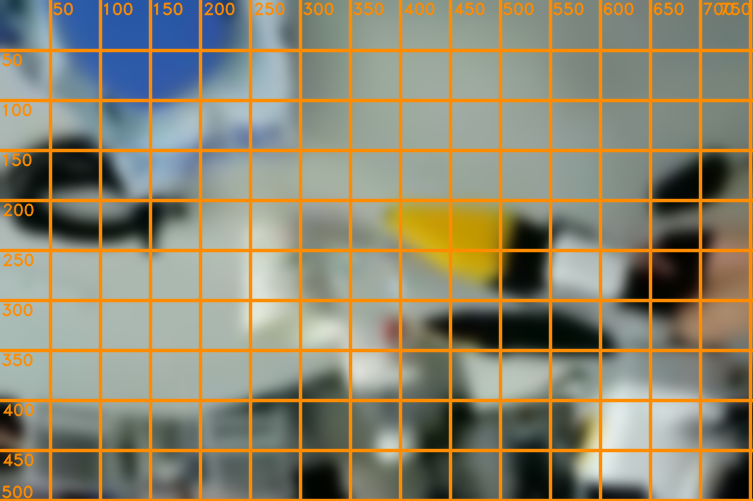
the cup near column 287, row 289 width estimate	0.059m
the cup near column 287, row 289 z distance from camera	0.325m
